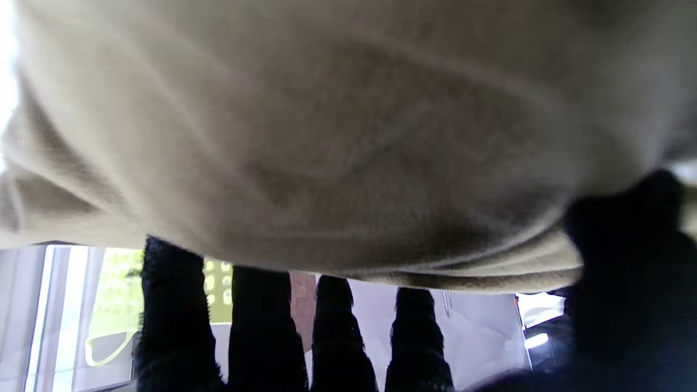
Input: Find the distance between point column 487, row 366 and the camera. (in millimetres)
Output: About 983 millimetres
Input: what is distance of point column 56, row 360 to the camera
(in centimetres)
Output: About 44 centimetres
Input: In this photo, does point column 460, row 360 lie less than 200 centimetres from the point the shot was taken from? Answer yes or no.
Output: Yes
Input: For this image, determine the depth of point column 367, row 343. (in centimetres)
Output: About 76 centimetres
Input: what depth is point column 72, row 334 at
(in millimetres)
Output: About 457 millimetres
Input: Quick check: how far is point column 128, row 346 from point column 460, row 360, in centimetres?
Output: About 89 centimetres
